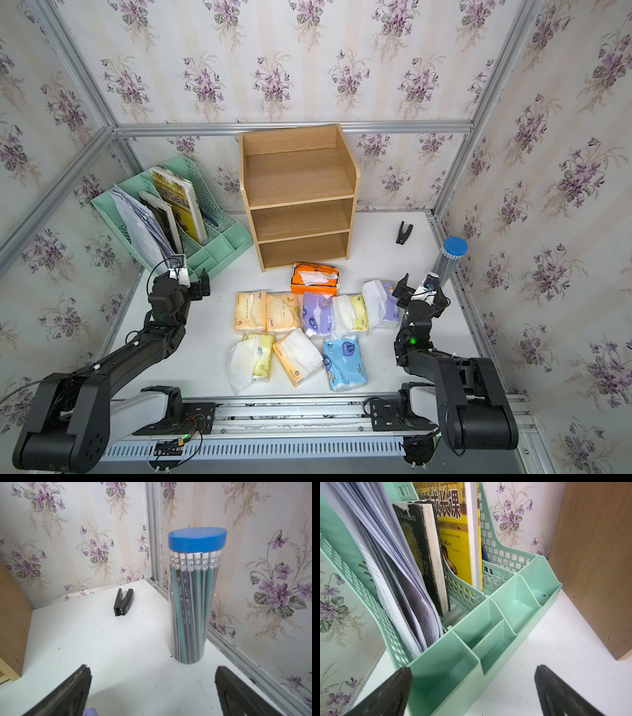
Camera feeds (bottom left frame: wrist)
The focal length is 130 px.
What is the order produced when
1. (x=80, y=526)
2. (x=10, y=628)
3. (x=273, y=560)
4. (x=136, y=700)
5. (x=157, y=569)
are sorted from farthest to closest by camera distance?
(x=157, y=569), (x=80, y=526), (x=10, y=628), (x=273, y=560), (x=136, y=700)

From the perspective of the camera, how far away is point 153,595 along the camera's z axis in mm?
445

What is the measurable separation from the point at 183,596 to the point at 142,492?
0.458 m

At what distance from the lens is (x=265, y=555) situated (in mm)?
237

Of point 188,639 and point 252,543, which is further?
point 252,543

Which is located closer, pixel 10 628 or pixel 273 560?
pixel 273 560

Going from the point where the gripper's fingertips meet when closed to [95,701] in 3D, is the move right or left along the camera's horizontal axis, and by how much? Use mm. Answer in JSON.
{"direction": "left", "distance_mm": 88}

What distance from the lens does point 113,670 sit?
0.774 feet

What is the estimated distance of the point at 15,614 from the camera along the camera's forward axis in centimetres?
29.5

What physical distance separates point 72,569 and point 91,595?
106 millimetres

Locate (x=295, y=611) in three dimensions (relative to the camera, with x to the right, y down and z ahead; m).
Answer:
(0.224, 0.018, 0.223)

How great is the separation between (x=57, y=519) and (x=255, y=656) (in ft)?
2.035

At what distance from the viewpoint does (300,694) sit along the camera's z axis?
234 mm

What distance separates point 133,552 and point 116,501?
0.553 ft

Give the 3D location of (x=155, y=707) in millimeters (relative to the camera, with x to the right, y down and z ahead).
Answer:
(-1, 147, 192)

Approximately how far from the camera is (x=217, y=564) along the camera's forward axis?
168 millimetres

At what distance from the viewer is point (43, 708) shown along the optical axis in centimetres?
5.8

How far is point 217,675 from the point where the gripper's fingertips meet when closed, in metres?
0.049

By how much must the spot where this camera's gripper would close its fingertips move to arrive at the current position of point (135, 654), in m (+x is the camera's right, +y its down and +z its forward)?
(-0.037, 0.053, 0.167)

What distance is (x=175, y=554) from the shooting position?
0.541 ft

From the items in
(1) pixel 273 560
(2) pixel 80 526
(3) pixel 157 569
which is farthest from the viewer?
(3) pixel 157 569

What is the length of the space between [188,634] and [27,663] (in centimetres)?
31.8

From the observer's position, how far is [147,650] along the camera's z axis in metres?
0.269

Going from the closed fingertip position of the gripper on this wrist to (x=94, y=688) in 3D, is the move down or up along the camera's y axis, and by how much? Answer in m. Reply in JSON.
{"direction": "down", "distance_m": 0.087}

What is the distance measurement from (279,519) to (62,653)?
0.449 m

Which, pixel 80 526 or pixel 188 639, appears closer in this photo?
pixel 188 639

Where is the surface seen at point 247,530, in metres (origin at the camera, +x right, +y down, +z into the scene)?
(0.169, -0.118, 0.252)
